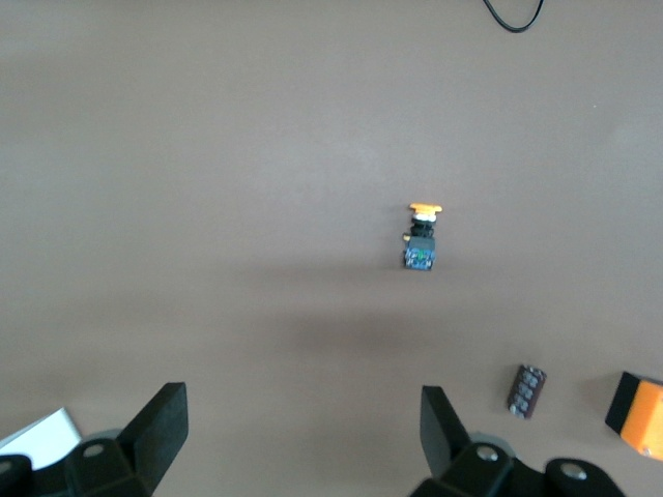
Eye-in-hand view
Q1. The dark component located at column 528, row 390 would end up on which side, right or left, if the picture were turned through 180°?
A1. left

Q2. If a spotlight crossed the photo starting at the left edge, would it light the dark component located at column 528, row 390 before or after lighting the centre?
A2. after

